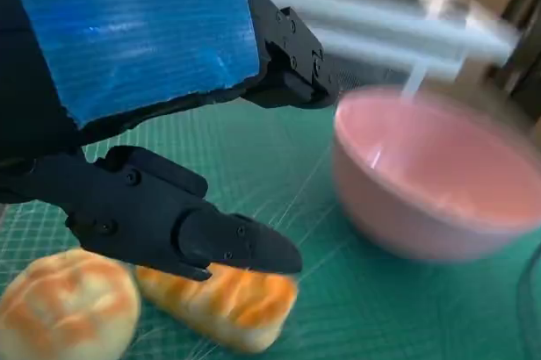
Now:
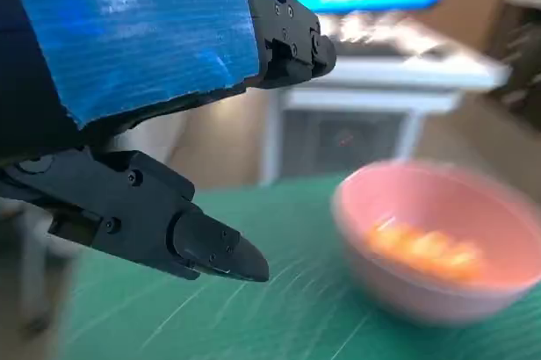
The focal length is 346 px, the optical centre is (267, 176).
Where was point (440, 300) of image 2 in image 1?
[433, 230]
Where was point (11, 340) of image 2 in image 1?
out of view
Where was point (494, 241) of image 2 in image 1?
[491, 186]
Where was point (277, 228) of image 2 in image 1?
[260, 151]
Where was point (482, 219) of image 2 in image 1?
[482, 163]
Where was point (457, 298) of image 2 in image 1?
[452, 229]
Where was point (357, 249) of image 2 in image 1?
[350, 169]
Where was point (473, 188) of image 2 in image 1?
[479, 131]
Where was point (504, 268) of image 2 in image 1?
[498, 213]
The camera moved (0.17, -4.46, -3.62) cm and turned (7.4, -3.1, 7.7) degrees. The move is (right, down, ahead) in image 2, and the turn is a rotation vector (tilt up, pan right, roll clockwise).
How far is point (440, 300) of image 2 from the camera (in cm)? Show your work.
Match in image 1: (433, 230)
Lens distortion: small
Without the rotation = (433, 230) rotated by (-7.4, 3.1, -7.7) degrees = (470, 254)
Disparity in y = 254 − 300 = -46 px
Pixels from centre = 254 − 176 = 78 px
Depth = (focal length × move down − pixels from centre × move ahead) ÷ disparity = (346 × (-4.46) − 78 × (-3.62)) ÷ (-46) = (-1543.16 − (-282.36)) ÷ (-46) = -1260.8 ÷ (-46) = 27.4 cm
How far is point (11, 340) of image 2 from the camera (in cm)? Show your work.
Match in image 1: out of view, so can't triangulate
Depth by eye ≈ 106.6 cm
